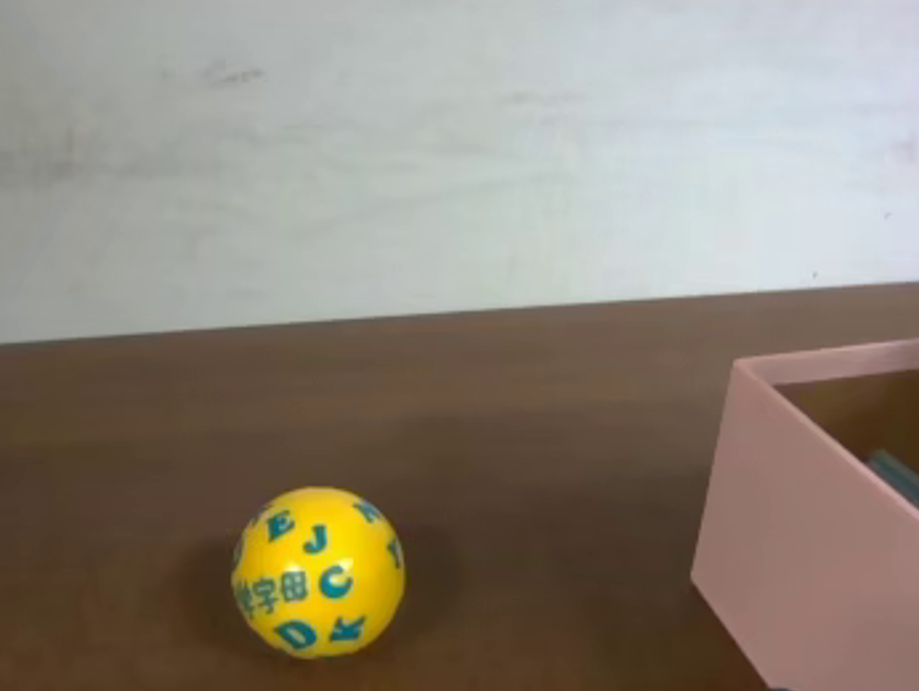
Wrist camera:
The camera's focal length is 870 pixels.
How far away from the viewer does the yellow lettered ball sit?

Roughly 31.8 cm.

What's the actual width across the yellow lettered ball?

Roughly 6.4 cm.

